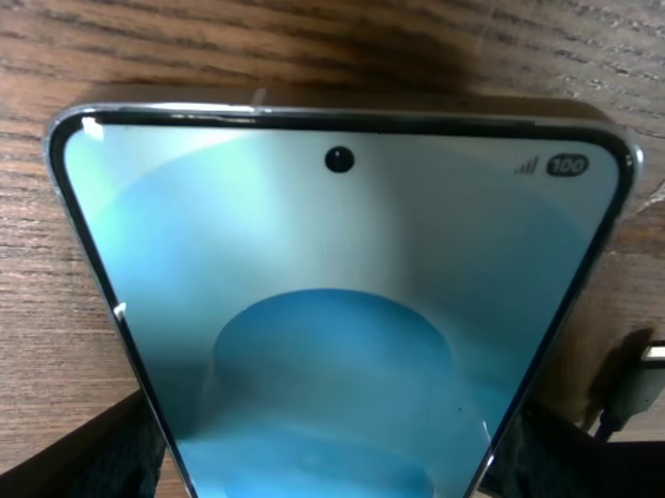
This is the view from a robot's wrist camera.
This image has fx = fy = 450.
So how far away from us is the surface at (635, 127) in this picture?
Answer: 73 mm.
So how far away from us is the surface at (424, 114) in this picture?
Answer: 52 mm.
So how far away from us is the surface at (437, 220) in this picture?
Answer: 58 mm.
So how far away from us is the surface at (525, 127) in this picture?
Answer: 52 mm.
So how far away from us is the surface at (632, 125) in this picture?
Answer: 72 mm.
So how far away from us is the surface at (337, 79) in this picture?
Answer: 60 mm.
